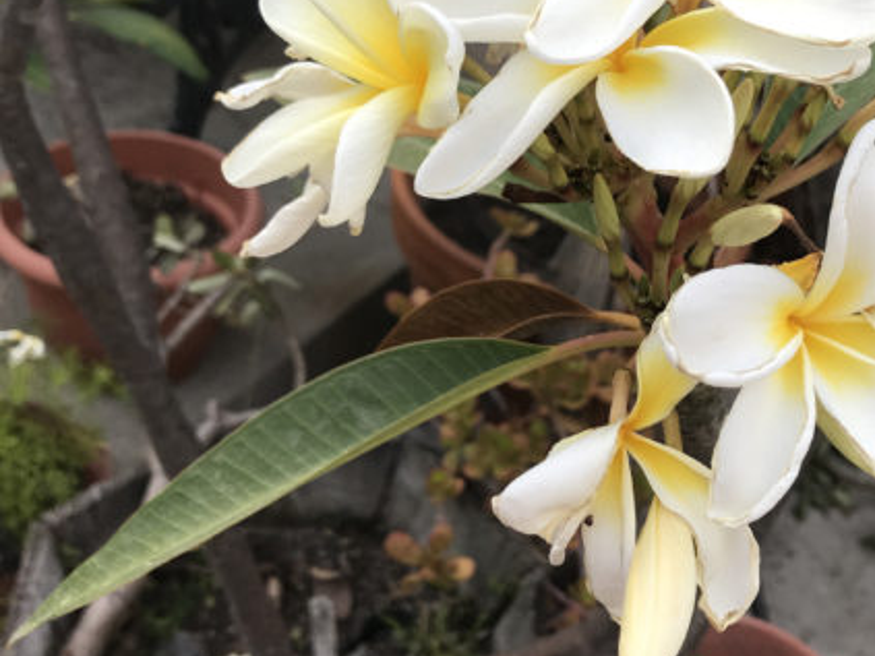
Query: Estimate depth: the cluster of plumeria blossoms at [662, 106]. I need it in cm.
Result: 35cm.
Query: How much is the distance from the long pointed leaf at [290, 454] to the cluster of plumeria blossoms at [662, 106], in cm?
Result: 12cm.
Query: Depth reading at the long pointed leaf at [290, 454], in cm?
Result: 39cm.
